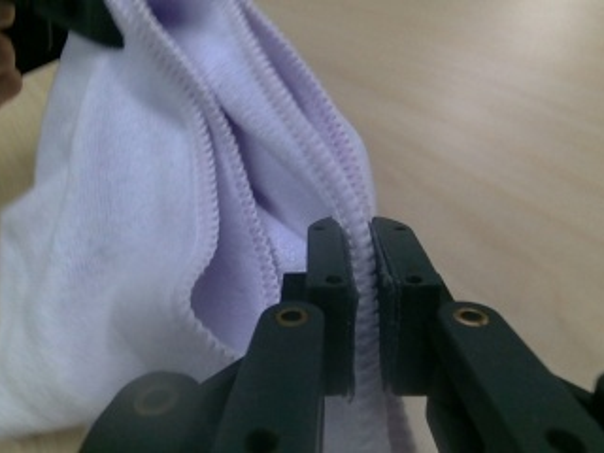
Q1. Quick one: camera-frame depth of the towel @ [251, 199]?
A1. 13.9cm

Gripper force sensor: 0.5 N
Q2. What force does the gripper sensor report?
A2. The gripper force sensor reports 0.5 N.

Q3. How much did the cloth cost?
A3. Can't tell from the photo.

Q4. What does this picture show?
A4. A dark robotic gripper holds the stitched edge of a pale lavender cloth above a light wood-look surface, with part of another dark gripper at the upper left.

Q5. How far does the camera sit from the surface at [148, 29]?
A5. 12.7cm

